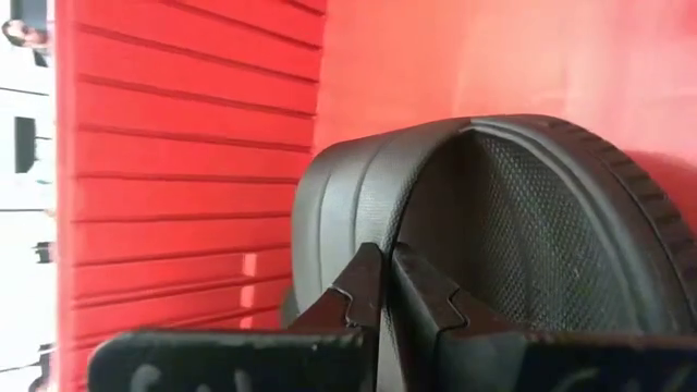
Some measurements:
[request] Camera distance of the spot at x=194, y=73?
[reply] 27.9 cm
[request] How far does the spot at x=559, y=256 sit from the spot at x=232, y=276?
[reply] 29.0 cm
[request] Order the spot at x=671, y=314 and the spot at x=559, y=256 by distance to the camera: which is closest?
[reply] the spot at x=671, y=314
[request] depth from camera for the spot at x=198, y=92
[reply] 28.4 cm
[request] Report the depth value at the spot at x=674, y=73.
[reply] 14.1 cm
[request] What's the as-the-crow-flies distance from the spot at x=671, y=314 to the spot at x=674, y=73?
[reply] 11.4 cm
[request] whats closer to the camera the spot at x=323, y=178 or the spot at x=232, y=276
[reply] the spot at x=323, y=178
